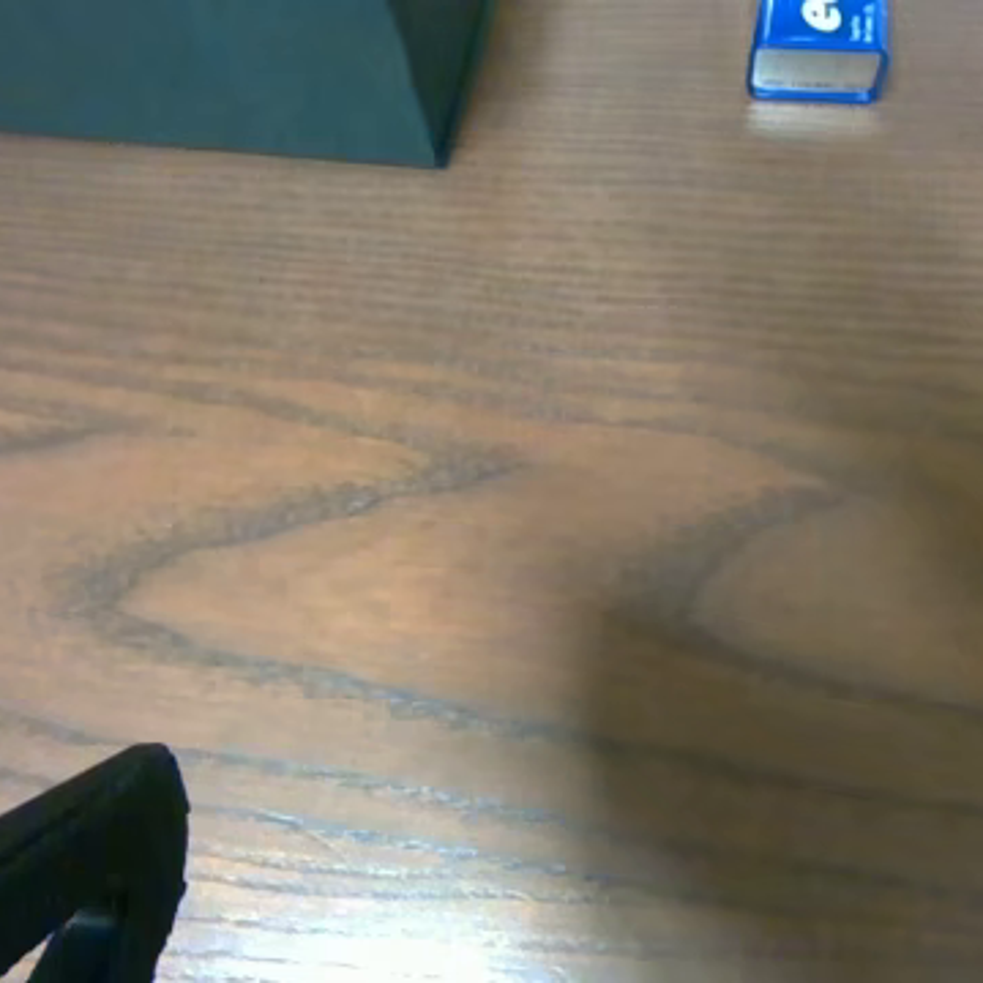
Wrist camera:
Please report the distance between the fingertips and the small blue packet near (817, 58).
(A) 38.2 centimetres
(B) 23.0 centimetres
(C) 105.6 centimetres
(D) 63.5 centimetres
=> B
